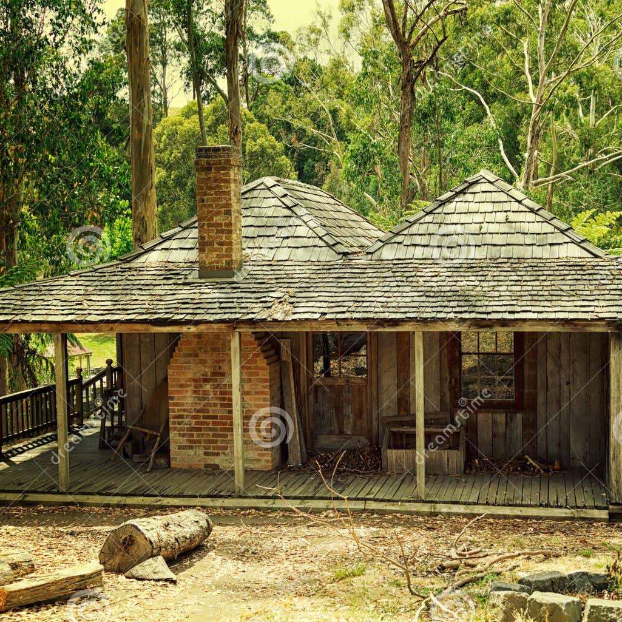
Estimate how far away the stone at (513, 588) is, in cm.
769.1
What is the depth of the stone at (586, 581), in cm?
792.2
